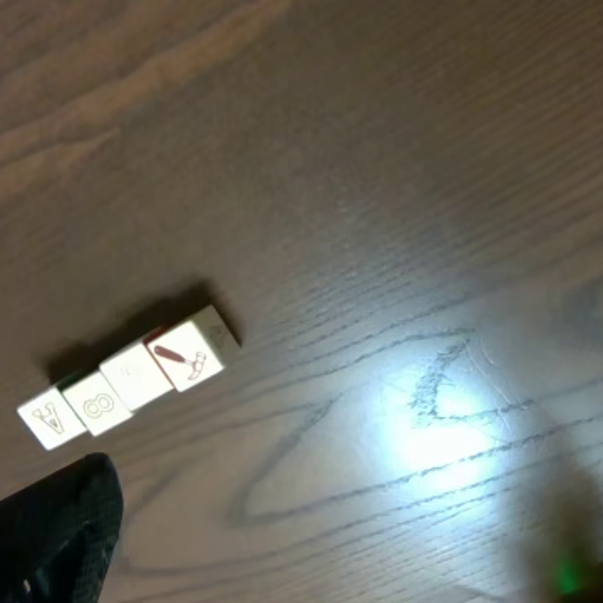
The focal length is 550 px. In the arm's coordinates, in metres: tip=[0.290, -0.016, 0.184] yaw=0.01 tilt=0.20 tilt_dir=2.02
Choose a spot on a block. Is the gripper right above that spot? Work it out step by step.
Block: pixel (46, 412)
Spot straight below the gripper: (413, 275)
Error right in the picture ≈ -0.197 m
Error up in the picture ≈ -0.076 m
Picture right, in the arm's axes = (cos(yaw), sin(yaw)) = (cos(0.01), sin(0.01)) = (1.000, 0.010)
Picture up, in the arm's axes = (-sin(yaw), cos(yaw)) = (-0.010, 1.000)
Move = error right * picture right + error up * picture up = -0.197 * (1.000, 0.010) + (-0.076) * (-0.010, 1.000) = (-0.196, -0.078) m
New position = tip + move = (0.290, -0.016) + (-0.196, -0.078) = (0.094, -0.094) m
Distance to move = sqrt((-0.196)^2 + (-0.078)^2) = 0.211 m
Lined up (within 0.02 m)? 0.211 >= 0.02, so no
